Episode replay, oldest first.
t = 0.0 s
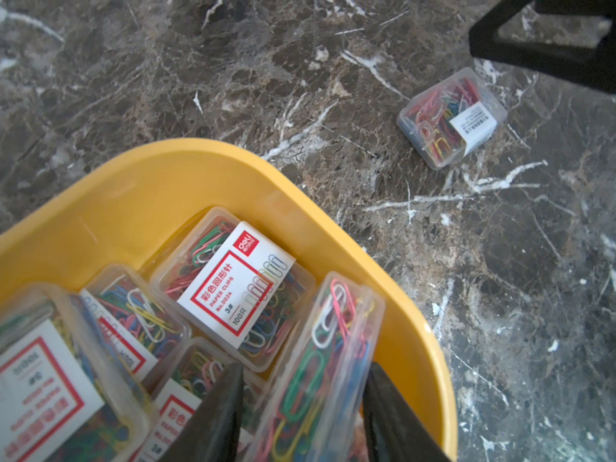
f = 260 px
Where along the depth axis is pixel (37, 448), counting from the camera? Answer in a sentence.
I'd say 8.2 cm.
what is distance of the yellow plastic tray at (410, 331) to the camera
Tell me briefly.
10.8 cm, roughly.
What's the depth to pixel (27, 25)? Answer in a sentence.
It's 18.0 cm away.
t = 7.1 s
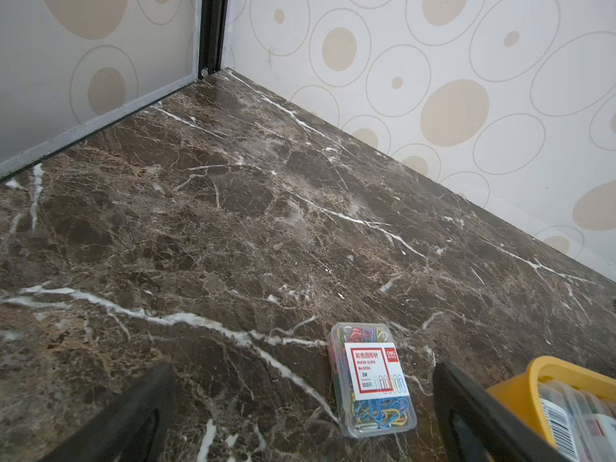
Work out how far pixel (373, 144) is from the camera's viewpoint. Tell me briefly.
51.5 cm from the camera.
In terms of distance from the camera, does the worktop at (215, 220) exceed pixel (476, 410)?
yep
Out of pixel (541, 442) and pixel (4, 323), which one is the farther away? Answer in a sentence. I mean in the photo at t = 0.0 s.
Pixel (541, 442) is deeper.
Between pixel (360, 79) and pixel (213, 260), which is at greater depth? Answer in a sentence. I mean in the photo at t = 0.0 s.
My answer is pixel (360, 79).
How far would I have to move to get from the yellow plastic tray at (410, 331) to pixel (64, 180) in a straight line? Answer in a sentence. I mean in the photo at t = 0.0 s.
I'd say 20.9 cm.
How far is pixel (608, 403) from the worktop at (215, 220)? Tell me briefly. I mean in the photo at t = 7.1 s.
Roughly 37.1 cm in a straight line.
